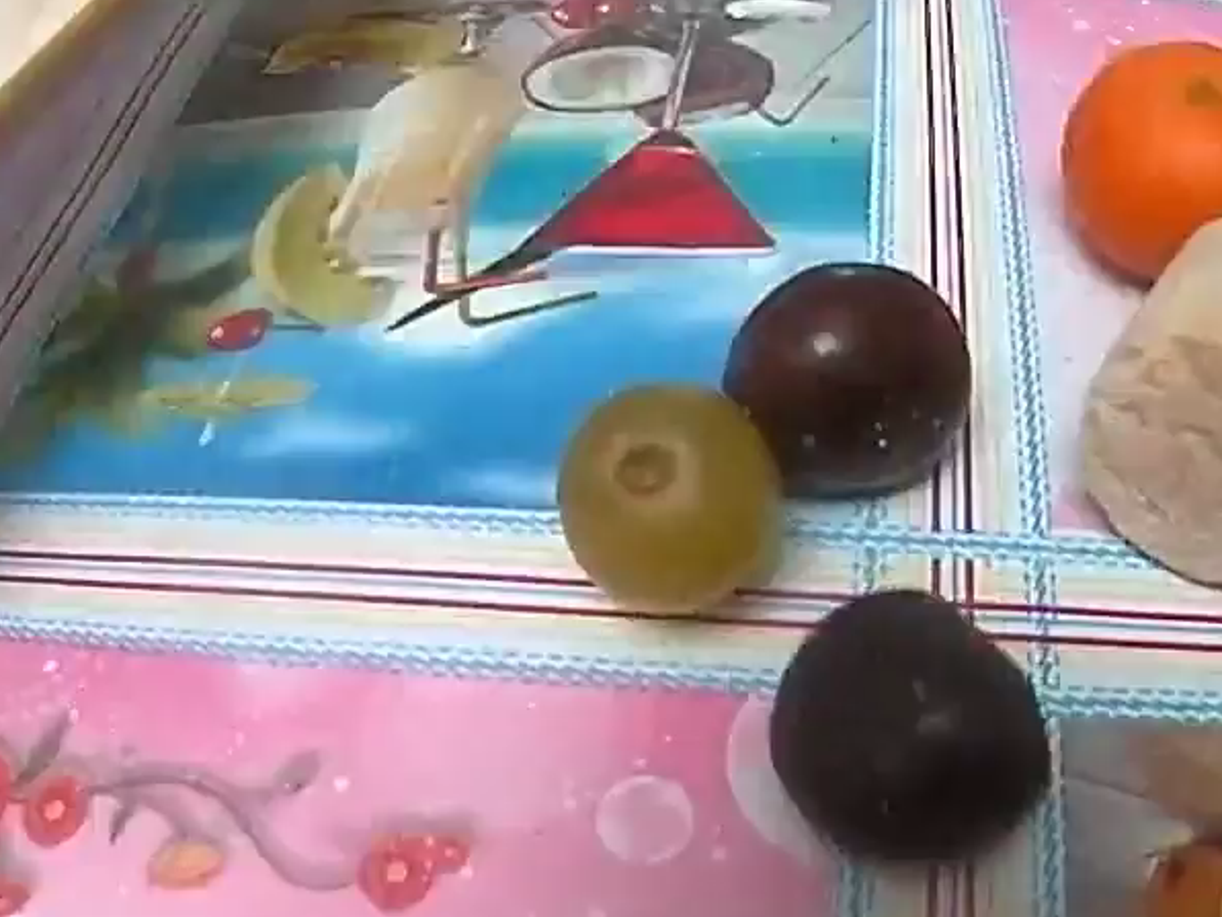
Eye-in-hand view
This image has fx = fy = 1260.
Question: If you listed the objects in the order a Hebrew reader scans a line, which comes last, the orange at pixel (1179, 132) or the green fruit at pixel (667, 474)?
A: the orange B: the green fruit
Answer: B

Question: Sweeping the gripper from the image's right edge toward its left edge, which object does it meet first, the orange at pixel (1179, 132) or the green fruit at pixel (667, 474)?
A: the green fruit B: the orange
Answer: B

